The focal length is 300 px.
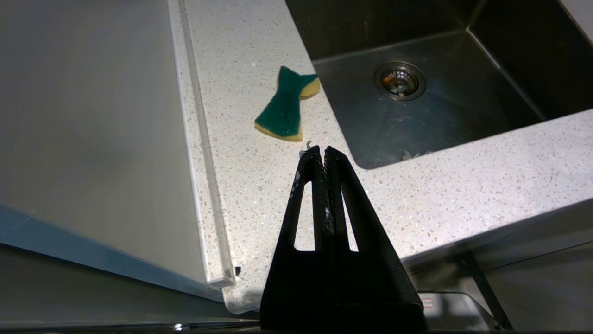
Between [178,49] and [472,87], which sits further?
[472,87]

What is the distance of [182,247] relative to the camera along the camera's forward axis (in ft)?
0.716

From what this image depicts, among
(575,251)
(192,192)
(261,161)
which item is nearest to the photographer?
(192,192)

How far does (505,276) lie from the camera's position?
876 mm

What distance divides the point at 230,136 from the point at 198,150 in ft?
0.208

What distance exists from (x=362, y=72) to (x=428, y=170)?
1.466 ft

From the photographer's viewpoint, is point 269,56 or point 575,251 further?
point 575,251

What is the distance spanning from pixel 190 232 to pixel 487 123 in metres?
0.659

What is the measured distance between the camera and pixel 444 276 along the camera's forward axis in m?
1.017

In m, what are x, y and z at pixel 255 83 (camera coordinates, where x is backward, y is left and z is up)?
(-0.403, 0.057, 0.118)

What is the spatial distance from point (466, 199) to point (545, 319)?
2.535ft

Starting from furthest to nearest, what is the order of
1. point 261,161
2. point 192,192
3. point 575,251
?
point 575,251
point 261,161
point 192,192

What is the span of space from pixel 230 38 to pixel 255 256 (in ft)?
1.040

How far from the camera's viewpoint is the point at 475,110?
66.1 cm

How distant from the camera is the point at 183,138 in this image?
11.88 inches

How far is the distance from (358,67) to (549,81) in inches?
15.14

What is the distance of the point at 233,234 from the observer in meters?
0.310

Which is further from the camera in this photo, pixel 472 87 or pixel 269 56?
pixel 472 87

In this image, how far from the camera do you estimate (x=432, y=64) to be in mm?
724

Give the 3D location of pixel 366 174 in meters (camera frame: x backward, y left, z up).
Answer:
(-0.344, -0.079, -0.004)

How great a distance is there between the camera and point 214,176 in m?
0.336

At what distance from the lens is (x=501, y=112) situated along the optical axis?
2.156 feet

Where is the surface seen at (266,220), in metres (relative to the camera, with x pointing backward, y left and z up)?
(-0.316, 0.032, -0.051)
